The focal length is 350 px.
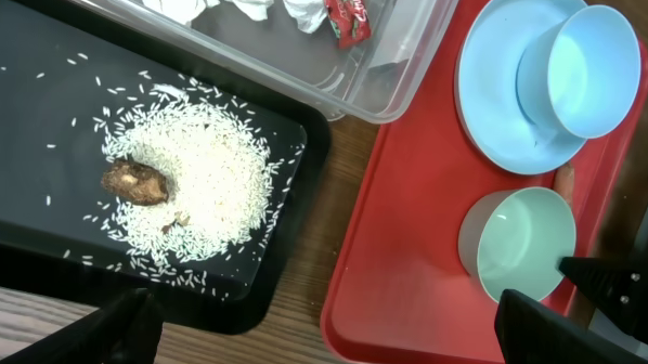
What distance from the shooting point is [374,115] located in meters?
0.213

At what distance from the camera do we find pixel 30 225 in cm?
25.7

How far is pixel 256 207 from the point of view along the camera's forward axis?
0.981 feet

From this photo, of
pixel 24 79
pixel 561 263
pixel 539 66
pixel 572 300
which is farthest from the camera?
pixel 572 300

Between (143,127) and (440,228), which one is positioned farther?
(440,228)

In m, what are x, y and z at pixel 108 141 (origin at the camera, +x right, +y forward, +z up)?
(-0.160, 0.263, 0.030)

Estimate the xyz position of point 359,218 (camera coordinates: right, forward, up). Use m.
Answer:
(0.033, 0.327, -0.034)

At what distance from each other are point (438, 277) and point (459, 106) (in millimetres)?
174

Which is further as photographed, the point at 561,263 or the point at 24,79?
the point at 561,263

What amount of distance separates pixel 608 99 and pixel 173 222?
16.94 inches

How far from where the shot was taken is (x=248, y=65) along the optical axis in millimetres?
193

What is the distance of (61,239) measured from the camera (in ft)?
0.864

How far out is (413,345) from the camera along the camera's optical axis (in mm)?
366

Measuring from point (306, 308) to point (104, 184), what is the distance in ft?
0.649

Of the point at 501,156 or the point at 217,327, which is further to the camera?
the point at 501,156

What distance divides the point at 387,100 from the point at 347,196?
0.384 ft

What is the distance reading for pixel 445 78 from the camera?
0.334m

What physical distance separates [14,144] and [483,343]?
474 millimetres

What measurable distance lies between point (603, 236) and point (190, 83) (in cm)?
49.4

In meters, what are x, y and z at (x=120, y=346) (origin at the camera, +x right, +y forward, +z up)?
(-0.046, 0.080, -0.037)

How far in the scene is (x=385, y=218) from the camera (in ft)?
1.104

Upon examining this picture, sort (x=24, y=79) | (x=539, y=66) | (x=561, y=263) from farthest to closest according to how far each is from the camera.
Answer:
(x=561, y=263) > (x=539, y=66) > (x=24, y=79)

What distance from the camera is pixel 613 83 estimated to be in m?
0.347
